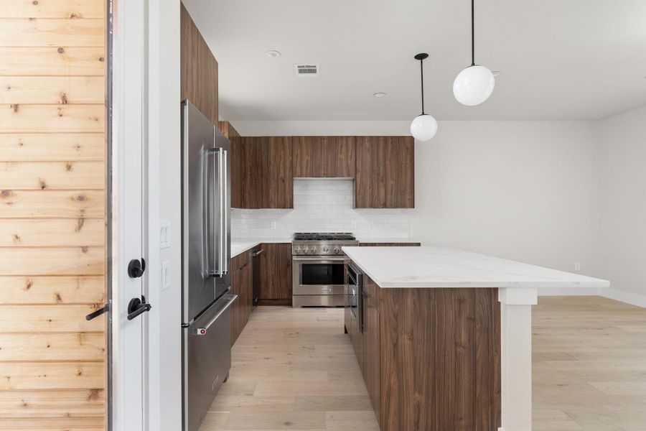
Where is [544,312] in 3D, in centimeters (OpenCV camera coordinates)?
(294, 128, 435)

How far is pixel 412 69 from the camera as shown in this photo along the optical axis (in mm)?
3426

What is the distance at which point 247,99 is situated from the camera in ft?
14.0

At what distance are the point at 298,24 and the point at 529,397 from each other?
290cm

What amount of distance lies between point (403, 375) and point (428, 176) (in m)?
4.14

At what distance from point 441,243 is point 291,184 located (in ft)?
8.59

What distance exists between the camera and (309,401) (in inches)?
87.6

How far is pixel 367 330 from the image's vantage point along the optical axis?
2.22 meters

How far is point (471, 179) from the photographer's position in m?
5.37

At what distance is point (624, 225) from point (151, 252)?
20.9ft

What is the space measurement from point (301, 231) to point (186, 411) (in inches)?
143

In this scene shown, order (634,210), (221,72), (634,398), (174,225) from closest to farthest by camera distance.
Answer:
(174,225) < (634,398) < (221,72) < (634,210)

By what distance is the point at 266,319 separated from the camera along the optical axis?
4062 mm

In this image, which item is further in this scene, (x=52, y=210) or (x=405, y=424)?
(x=405, y=424)

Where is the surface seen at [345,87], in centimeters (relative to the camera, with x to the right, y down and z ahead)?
(27, -152, 388)

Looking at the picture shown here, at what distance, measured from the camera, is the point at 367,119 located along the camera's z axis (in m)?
5.27

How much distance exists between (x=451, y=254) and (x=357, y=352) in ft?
3.67

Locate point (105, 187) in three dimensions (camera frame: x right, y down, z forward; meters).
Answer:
(-0.70, -0.09, 1.05)

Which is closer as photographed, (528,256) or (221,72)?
(221,72)

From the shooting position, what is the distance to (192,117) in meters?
1.80

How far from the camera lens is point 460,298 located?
1753mm

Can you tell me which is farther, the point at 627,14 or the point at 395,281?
the point at 627,14

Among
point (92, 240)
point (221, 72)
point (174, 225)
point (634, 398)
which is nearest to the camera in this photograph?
point (92, 240)
